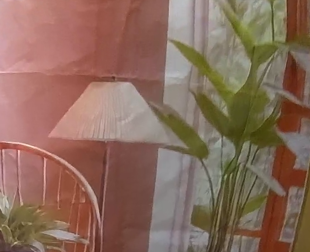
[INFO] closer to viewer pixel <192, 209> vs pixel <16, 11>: pixel <16, 11>
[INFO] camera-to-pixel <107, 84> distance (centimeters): 62
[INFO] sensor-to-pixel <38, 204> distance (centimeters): 63
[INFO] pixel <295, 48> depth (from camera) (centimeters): 68
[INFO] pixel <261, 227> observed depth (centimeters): 72
